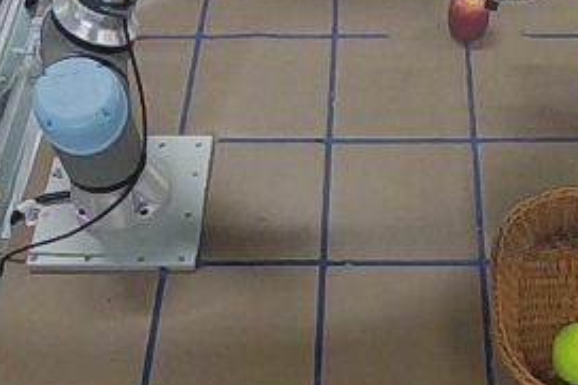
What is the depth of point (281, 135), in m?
1.30
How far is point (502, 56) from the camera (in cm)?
141.6
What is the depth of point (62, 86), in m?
1.03
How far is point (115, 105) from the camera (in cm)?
103.5
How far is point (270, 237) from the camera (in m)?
1.21
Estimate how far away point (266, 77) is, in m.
1.37
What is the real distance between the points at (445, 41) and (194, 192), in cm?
53.3
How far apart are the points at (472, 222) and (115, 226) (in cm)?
54.2
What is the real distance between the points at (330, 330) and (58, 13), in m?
0.57
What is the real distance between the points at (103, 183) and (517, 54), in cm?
75.4
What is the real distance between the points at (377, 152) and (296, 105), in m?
0.17
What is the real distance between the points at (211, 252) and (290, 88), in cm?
35.0
